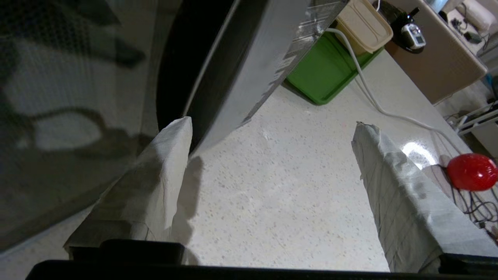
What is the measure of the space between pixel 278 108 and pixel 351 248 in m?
0.219

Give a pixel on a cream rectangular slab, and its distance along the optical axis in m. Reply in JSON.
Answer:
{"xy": [364, 24], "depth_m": 0.481}

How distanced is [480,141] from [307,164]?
58.43 inches

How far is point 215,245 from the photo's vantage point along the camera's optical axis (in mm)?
260

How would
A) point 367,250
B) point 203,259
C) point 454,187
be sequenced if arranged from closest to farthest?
1. point 203,259
2. point 367,250
3. point 454,187

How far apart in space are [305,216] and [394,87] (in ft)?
1.202

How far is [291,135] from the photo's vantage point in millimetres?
367

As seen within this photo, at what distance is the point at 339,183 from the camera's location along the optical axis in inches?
14.36

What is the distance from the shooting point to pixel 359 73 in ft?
1.515

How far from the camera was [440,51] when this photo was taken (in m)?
1.077

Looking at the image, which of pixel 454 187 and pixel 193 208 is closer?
pixel 193 208

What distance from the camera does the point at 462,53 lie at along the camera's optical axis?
41.15 inches

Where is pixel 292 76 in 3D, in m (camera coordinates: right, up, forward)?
(0.068, 0.104, 0.399)

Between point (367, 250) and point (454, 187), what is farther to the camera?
point (454, 187)

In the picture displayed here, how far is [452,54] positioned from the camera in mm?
1063

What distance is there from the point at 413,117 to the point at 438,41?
822 millimetres

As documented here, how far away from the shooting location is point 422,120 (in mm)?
516

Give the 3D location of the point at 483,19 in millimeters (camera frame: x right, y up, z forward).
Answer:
(1439, 753, 1526)
